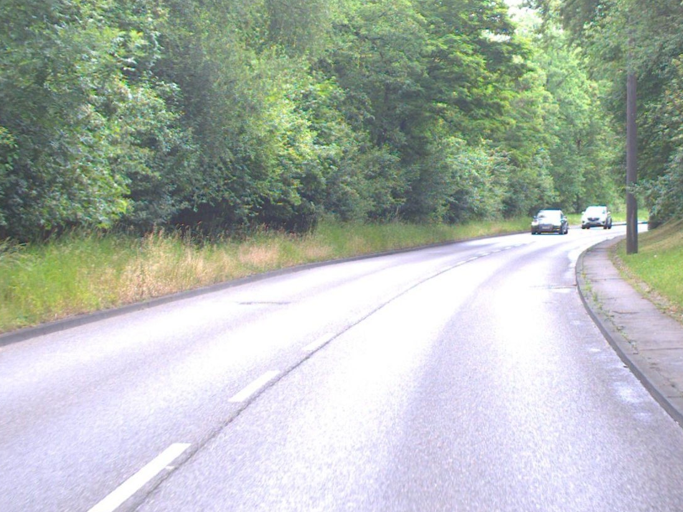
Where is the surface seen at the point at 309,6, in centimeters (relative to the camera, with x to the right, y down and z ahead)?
(-69, -532, 4582)

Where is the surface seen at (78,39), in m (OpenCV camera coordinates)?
(-3.65, -3.00, 29.84)

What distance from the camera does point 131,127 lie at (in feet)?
124

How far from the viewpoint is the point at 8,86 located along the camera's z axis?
30.5 metres

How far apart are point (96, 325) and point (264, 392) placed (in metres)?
9.92

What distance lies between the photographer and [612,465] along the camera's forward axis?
12.7 metres

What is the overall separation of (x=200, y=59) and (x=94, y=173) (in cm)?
1233

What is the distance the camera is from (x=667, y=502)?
437 inches

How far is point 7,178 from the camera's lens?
29.9 meters

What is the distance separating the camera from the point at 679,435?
47.2 ft

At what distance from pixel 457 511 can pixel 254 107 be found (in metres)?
33.6

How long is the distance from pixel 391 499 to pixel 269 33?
3419 cm

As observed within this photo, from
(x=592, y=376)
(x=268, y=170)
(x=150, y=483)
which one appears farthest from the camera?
(x=268, y=170)

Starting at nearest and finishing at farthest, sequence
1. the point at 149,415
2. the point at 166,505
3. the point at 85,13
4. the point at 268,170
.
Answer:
the point at 166,505 < the point at 149,415 < the point at 85,13 < the point at 268,170

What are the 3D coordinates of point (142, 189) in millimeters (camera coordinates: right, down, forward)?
(-3494, -1158, 37581)

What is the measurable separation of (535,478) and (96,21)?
22.5 m

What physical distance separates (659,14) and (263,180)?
12.2 m

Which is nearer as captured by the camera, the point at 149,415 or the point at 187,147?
the point at 149,415

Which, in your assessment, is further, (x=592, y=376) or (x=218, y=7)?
(x=218, y=7)

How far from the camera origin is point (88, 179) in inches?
1252

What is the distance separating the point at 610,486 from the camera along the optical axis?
11.8 m

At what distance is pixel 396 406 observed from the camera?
645 inches
